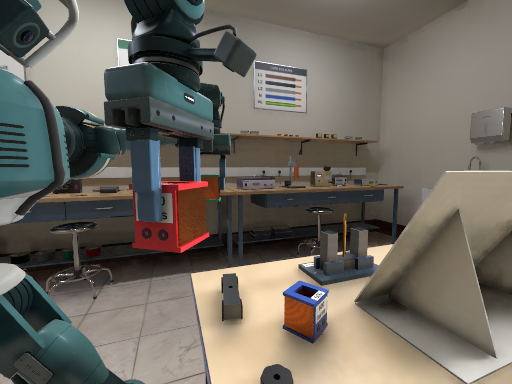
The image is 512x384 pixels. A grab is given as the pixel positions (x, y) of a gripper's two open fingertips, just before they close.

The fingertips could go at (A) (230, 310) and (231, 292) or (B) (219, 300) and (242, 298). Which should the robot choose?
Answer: B

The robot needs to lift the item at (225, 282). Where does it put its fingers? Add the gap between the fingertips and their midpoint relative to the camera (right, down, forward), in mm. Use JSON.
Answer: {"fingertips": [[218, 300], [243, 297]], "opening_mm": 51, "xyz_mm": [-50, 217, 474]}

